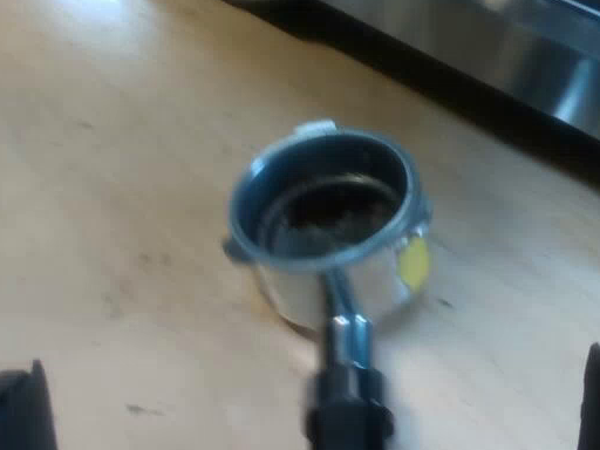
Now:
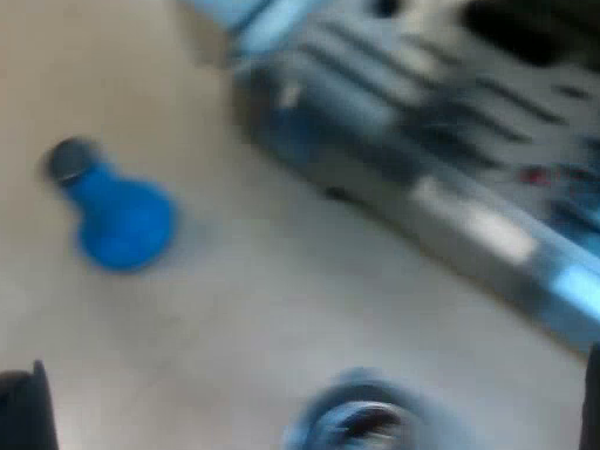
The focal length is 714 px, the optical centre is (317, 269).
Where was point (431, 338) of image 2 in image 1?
hidden
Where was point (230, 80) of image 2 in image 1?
out of view
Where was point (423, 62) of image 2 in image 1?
out of view
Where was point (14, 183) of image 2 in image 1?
out of view
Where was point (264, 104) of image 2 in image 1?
out of view
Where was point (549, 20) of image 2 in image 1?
out of view
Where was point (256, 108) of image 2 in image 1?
out of view
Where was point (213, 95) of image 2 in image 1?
out of view
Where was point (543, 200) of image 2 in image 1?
out of view
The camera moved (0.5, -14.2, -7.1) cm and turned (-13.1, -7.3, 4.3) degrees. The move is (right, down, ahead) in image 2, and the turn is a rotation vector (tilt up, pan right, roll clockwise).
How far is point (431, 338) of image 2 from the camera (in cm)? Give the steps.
In image 1: hidden, so can't triangulate
Estimated depth: about 33.0 cm
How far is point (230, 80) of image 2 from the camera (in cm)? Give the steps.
In image 1: out of view, so can't triangulate
Estimated depth: about 35.9 cm
